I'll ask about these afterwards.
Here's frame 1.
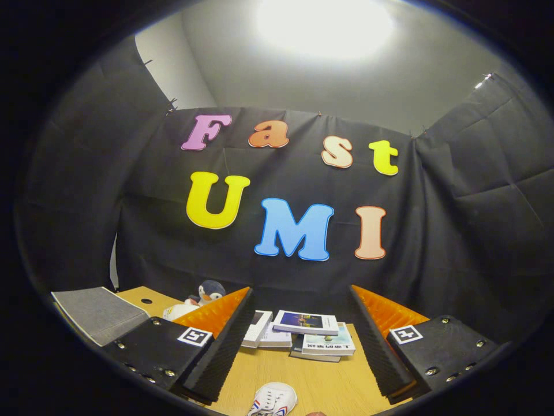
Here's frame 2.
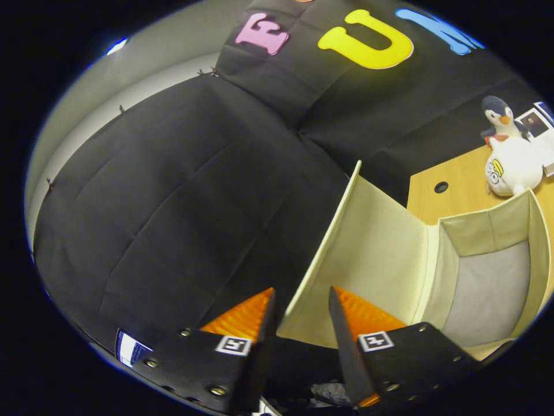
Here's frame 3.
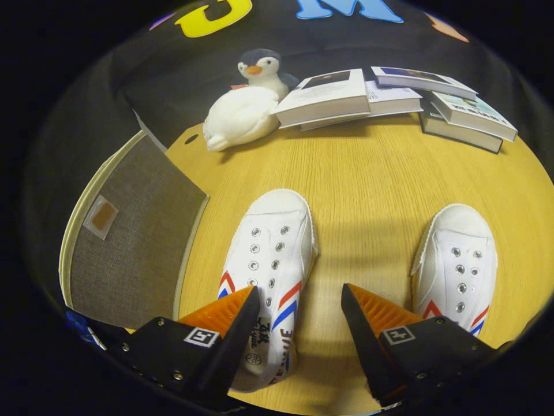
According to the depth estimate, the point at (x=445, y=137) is 208 mm from the camera.
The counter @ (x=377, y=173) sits 223 mm from the camera.
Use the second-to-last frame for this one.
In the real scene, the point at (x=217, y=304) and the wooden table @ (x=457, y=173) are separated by 954 mm, point to point.
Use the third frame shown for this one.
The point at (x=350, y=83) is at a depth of 261 mm.
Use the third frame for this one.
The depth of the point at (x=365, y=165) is 238 mm.
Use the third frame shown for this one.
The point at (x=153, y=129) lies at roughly 778 mm from the camera.
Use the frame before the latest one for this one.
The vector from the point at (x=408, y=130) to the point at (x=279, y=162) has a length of 564 mm.
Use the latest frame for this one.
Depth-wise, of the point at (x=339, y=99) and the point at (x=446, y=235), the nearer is the point at (x=446, y=235).
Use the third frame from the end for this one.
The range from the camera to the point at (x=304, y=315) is 614 mm.
